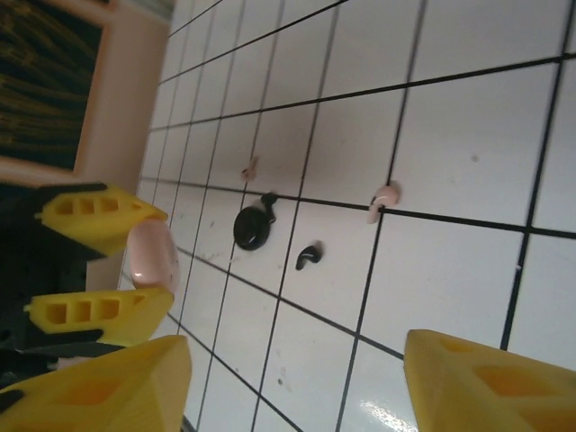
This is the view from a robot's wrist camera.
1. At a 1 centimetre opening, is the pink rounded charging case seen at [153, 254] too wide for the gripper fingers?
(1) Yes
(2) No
(1) Yes
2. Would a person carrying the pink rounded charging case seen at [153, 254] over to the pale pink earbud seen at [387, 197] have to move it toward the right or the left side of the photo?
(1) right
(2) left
(1) right
